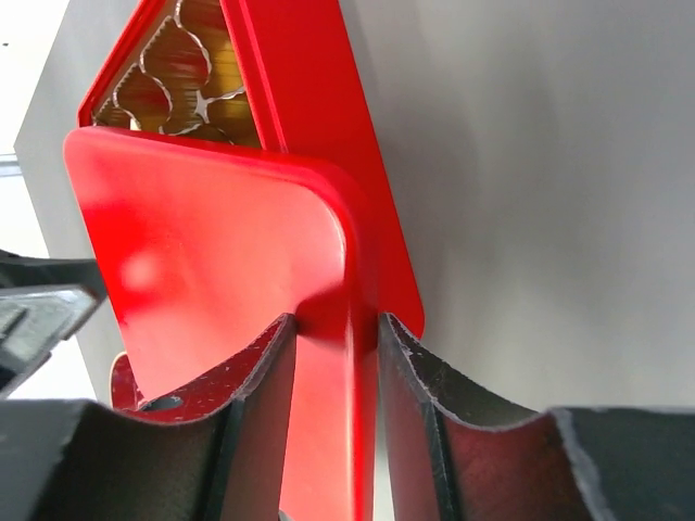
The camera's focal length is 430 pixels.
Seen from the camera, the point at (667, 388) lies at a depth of 13.4 cm.
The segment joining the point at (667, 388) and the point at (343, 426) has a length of 10.5 cm.
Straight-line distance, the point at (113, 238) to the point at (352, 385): 15.9 cm.
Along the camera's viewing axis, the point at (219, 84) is 20.9 cm out.
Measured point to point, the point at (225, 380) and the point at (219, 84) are 17.0 cm apart.
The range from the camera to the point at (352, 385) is 13.6 cm.
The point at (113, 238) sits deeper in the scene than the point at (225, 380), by 13.5 cm.
